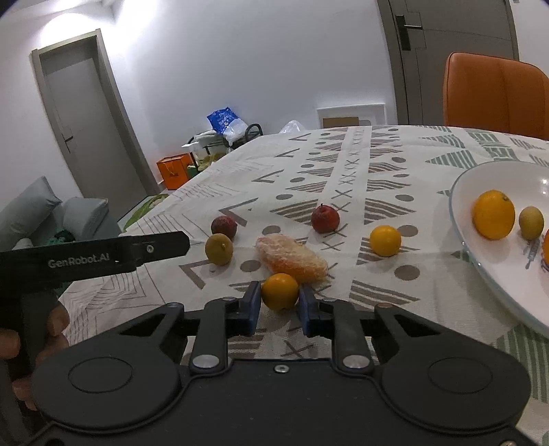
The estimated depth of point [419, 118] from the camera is 1.38 m.
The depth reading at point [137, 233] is 0.32 m.
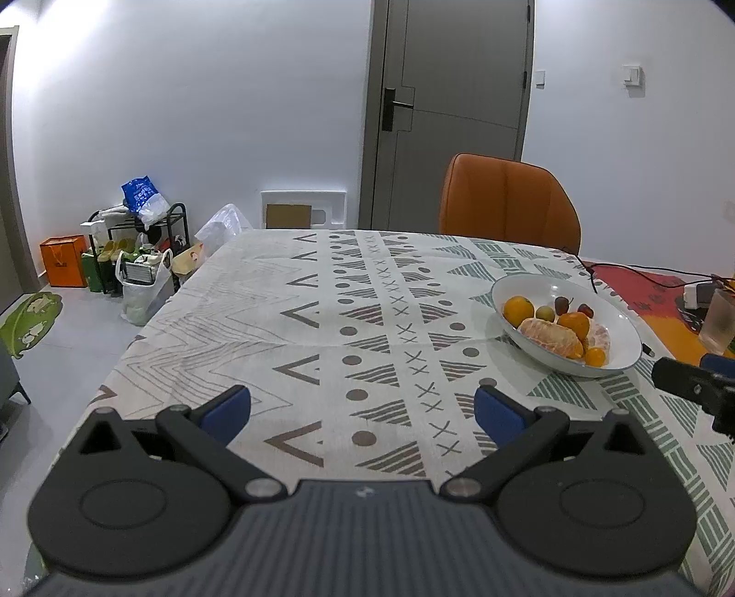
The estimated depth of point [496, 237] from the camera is 0.93 m.
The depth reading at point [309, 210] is 1.79 m.
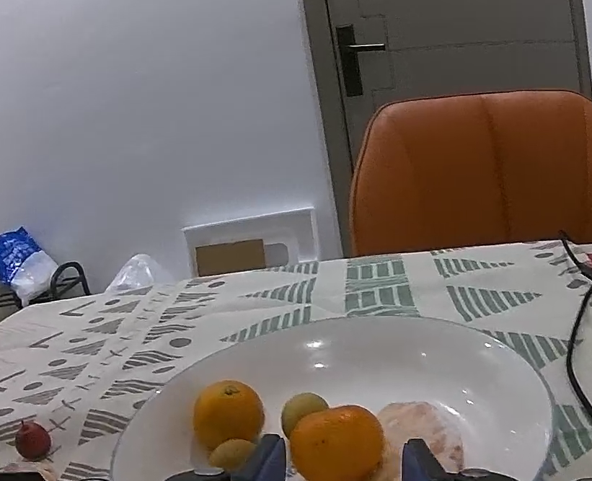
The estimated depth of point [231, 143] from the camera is 1.83 m.
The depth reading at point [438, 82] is 1.66 m.
